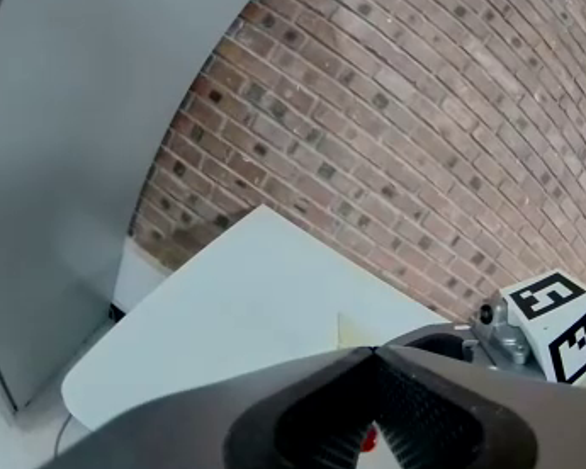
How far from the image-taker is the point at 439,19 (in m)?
0.46

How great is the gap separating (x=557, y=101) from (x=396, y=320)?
32.50 inches

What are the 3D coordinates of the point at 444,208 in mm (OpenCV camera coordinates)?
(420, -73, 632)

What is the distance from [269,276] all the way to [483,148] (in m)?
0.64

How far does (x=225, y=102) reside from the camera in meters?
0.66

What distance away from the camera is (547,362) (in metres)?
0.10

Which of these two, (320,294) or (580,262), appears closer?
(320,294)

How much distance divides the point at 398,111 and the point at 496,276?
0.63 meters

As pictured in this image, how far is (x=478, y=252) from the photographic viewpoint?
65.5 cm

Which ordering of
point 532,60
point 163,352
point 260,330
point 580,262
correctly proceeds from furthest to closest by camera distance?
point 580,262, point 532,60, point 260,330, point 163,352

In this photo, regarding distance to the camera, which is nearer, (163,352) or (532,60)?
(163,352)

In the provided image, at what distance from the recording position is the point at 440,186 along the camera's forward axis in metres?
0.61

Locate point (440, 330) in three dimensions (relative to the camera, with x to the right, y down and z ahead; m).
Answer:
(0.131, 0.093, 0.203)

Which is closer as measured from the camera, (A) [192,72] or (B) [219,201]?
(A) [192,72]

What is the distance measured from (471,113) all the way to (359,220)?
0.44 meters

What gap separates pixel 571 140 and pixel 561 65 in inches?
9.79

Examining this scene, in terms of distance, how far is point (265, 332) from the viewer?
361mm

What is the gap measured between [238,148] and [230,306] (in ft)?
1.52

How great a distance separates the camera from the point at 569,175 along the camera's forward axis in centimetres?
49.6

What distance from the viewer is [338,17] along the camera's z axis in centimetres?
52.4

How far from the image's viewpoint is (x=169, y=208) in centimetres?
79.3

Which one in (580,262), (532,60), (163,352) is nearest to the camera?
(163,352)

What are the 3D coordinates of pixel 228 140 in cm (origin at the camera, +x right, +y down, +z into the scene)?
(-18.1, -24.8, 68.8)
